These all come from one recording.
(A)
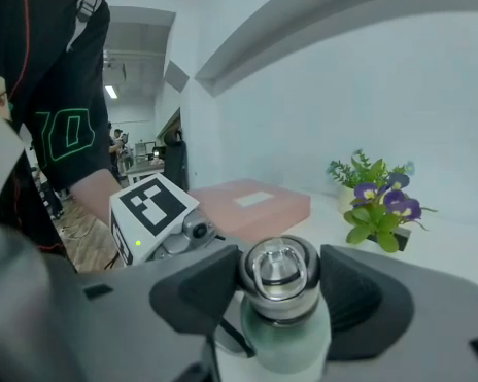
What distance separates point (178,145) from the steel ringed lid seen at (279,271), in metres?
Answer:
About 1.444 m.
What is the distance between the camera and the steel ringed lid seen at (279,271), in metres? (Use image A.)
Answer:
Close to 0.087 m.
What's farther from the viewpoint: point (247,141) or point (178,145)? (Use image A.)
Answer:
Point (178,145) is the farther one.
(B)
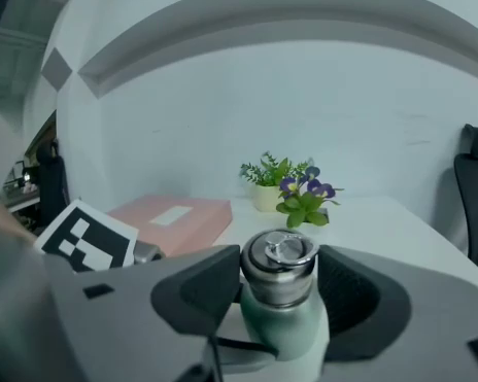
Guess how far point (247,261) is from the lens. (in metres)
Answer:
0.111 m from the camera.
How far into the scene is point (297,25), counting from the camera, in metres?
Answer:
Approximately 0.329 m.
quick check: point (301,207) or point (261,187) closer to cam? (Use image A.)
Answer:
Point (301,207) is closer.
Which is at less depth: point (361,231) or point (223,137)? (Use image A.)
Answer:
That would be point (361,231).
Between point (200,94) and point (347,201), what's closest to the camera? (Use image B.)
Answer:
The closer one is point (347,201).
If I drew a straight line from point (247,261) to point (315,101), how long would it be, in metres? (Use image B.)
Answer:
I get 0.506 m.
